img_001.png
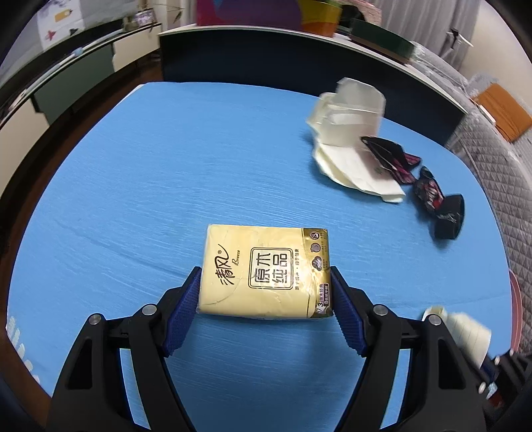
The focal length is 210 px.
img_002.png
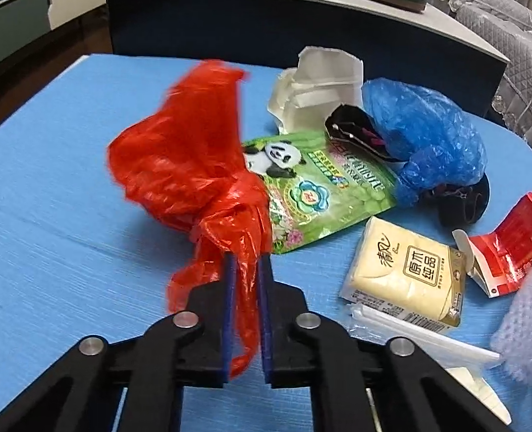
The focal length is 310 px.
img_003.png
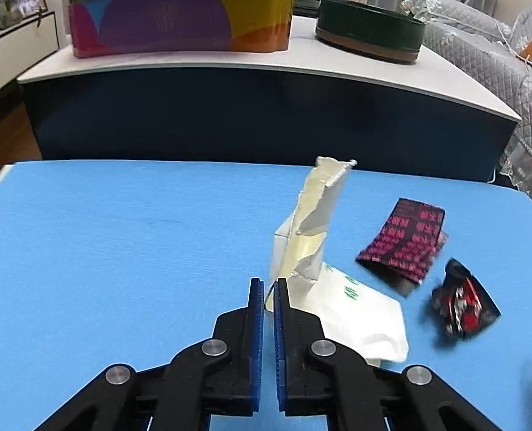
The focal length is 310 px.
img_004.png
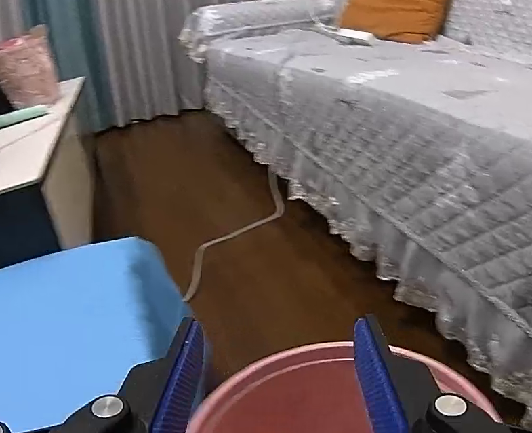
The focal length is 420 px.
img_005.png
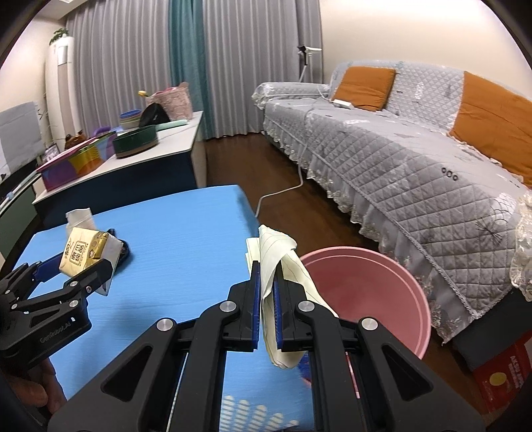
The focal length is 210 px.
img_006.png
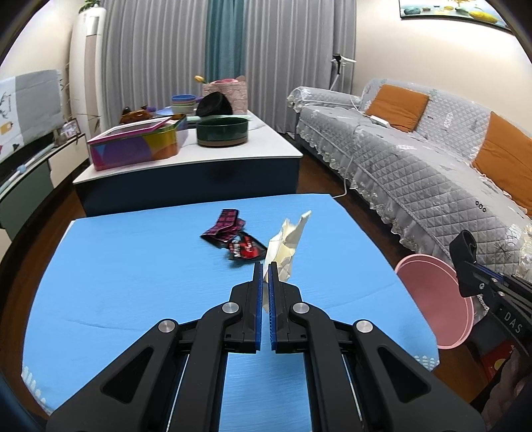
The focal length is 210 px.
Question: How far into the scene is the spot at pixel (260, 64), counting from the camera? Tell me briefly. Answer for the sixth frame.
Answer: Close to 67.6 inches.

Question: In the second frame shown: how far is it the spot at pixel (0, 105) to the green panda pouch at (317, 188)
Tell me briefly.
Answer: Somewhere around 54.9 inches.

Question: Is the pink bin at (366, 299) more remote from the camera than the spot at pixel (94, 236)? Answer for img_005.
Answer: yes

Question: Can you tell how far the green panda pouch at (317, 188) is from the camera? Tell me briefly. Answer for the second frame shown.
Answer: It's about 8.1 inches away.

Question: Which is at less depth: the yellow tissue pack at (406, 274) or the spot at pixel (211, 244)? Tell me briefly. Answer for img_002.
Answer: Closer: the spot at pixel (211, 244)

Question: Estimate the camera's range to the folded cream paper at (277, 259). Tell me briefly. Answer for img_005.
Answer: The folded cream paper at (277, 259) sits about 4.0 inches away.

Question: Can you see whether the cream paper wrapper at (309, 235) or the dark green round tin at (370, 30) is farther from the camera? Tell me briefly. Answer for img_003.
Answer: The dark green round tin is deeper.

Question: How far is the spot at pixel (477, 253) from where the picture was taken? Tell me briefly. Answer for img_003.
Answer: 9.5 inches.

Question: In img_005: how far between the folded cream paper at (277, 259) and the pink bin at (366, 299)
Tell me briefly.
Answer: 13.6 inches

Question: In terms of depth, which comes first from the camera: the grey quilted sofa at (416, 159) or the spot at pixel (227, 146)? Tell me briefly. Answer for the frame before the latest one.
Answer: The grey quilted sofa at (416, 159), I think.

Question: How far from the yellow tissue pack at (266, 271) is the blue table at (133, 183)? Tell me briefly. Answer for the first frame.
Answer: Close to 5.7 inches.

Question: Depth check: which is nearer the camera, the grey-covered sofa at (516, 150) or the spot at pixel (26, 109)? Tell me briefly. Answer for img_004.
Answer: the grey-covered sofa at (516, 150)

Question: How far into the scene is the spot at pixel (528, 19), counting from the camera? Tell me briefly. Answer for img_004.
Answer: It's about 36.1 inches away.

